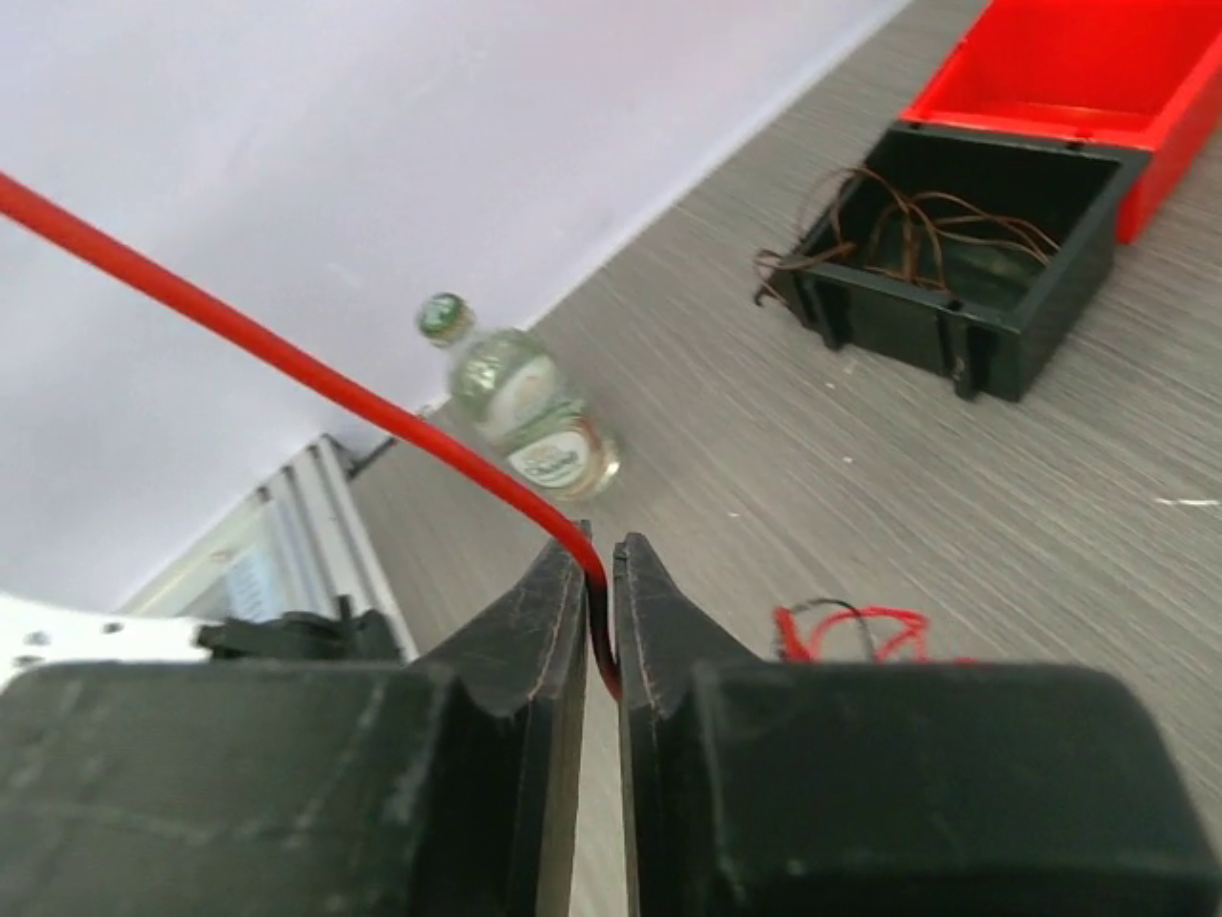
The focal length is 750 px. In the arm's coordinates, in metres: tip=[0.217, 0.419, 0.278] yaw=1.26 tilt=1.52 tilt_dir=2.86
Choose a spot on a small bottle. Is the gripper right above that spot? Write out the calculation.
Small bottle: pixel (510, 390)
Going straight down, the gripper lands at: (854, 806)
Offset right in the image ≈ -0.131 m
Offset up in the image ≈ 0.206 m
Image right, in the arm's axes = (cos(yaw), sin(yaw)) = (cos(1.26), sin(1.26)) = (0.306, 0.952)
Image up, in the arm's axes = (-sin(yaw), cos(yaw)) = (-0.952, 0.306)
Move = offset right × image right + offset up × image up = -0.131 × (0.306, 0.952) + 0.206 × (-0.952, 0.306) = (-0.236, -0.062) m
Target = tip + move = (0.217, 0.419) + (-0.236, -0.062) = (-0.019, 0.357) m
Distance to move = √((-0.236)² + (-0.062)²) = 0.244 m
Lined up (within 0.02 m)? 0.244 ≥ 0.02, so no
